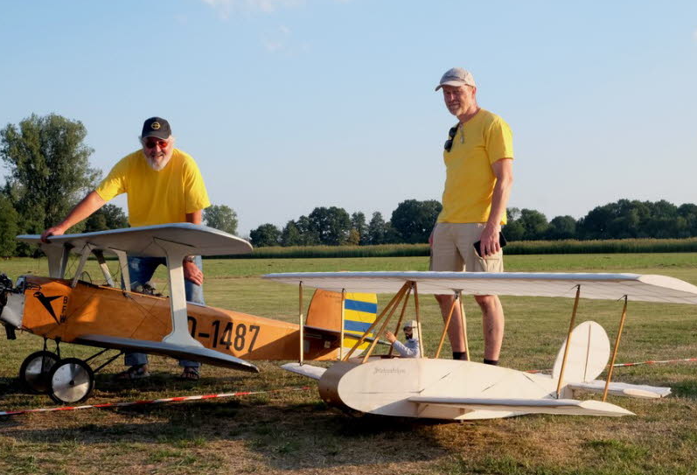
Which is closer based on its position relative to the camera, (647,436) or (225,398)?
(647,436)

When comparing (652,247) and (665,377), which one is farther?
(652,247)

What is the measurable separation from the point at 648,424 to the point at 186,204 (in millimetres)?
4166

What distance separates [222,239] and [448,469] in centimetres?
230

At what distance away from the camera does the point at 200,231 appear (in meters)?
5.24

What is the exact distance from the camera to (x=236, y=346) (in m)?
6.41

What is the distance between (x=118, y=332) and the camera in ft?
19.8

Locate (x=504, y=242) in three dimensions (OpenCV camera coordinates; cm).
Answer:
(120, 4, 569)

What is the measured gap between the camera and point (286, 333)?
6762 millimetres

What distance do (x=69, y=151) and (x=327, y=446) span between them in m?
77.9

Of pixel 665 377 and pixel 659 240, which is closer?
pixel 665 377

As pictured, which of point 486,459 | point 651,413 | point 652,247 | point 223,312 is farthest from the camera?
point 652,247

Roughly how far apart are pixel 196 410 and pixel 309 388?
125 cm

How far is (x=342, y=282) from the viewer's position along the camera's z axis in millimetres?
6057

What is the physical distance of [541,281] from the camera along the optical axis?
14.2ft

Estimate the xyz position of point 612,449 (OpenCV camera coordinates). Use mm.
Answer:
(1567, 1256, 4393)

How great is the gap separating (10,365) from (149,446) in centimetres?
432

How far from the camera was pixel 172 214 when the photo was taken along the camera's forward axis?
669cm

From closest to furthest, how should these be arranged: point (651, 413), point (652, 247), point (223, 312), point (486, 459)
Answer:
point (486, 459), point (651, 413), point (223, 312), point (652, 247)

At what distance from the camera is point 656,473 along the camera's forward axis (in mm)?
3836

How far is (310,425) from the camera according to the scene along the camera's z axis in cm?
528

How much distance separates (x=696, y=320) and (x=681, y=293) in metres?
9.35

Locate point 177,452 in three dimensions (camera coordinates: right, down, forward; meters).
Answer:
(-1.02, 1.28, 4.46)
